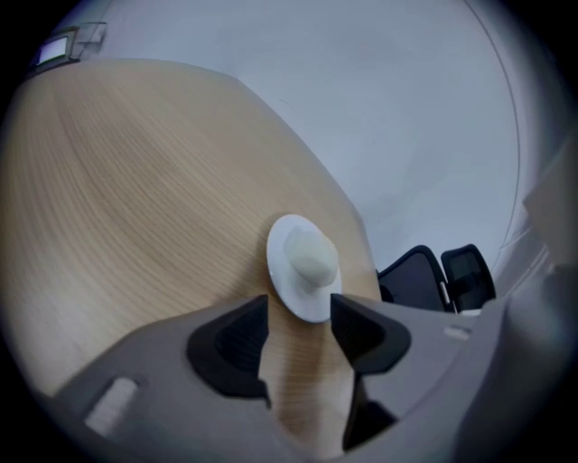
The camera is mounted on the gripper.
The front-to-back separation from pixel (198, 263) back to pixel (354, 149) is 0.430 m.
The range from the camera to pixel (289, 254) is 0.154 m.
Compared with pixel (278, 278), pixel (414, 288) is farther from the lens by 0.361 m.
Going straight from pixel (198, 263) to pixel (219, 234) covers 0.034 m.
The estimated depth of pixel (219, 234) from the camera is 0.121 m.
